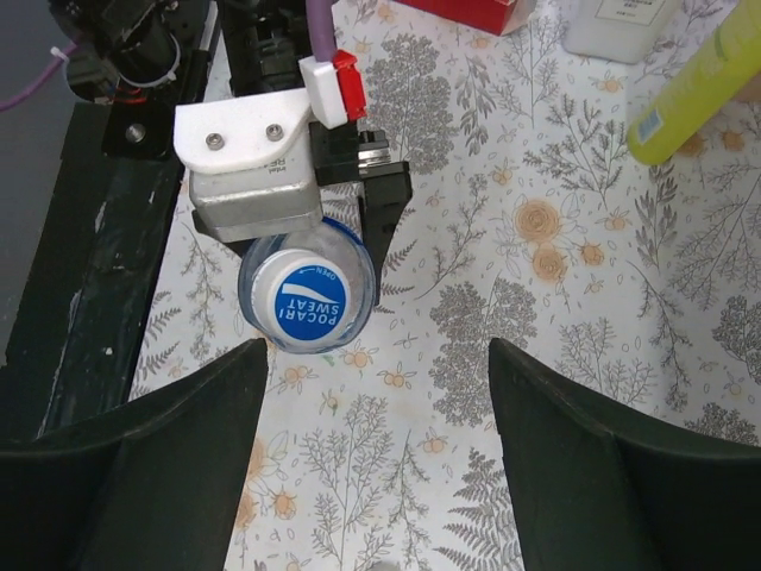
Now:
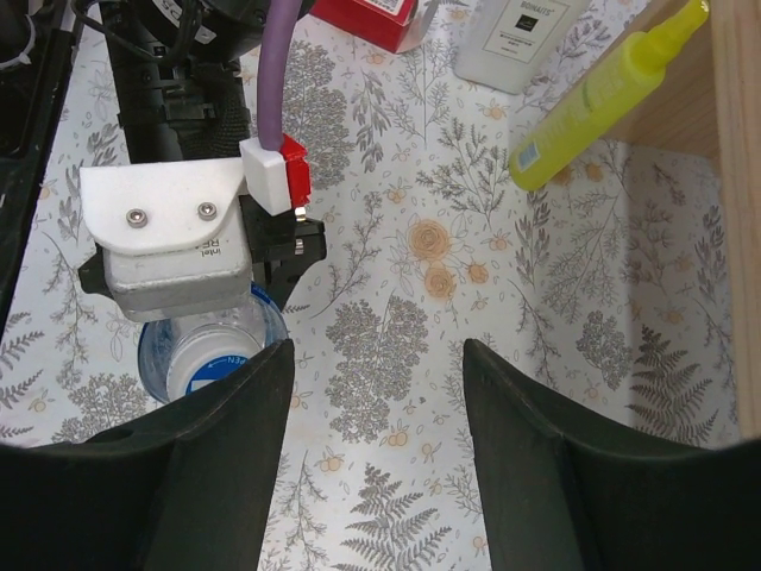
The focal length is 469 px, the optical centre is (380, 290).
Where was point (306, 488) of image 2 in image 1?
[408, 467]
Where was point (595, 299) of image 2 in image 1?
[736, 282]
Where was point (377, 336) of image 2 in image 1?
[482, 318]
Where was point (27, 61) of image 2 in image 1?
[174, 77]
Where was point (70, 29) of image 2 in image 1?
[207, 47]
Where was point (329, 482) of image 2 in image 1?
[432, 463]
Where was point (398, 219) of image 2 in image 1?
[504, 200]
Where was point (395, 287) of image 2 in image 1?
[501, 269]
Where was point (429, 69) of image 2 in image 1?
[537, 47]
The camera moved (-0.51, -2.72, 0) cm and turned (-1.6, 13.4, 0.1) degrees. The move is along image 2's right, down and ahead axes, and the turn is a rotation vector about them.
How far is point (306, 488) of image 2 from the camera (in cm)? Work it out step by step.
Same point in image 1: (408, 467)
Lens distortion: small
With the camera's turn undone = (408, 467) rotated by (1.6, -13.4, -0.1) degrees = (298, 454)
Disparity in y = 454 − 488 = -34 px
Pixels from centre = 454 − 290 = 164 px
Depth = (focal length × move down − pixels from centre × move ahead) / disparity = (469 × (-2.72) − 164 × 0) / (-34) = (-1275.68 − 0) / (-34) = -1275.68 / (-34) = 37.5 cm
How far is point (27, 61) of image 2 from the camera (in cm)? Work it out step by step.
Same point in image 1: (174, 77)
Lens distortion: small
With the camera's turn undone = (174, 77) rotated by (1.6, -13.4, -0.1) degrees = (20, 28)
Disparity in y = 28 − 61 = -33 px
Pixels from centre = 28 − 290 = -262 px
Depth = (focal length × move down − pixels from centre × move ahead) / disparity = (469 × (-2.72) − (-262) × 0) / (-33) = (-1275.68 − 0) / (-33) = -1275.68 / (-33) = 38.7 cm
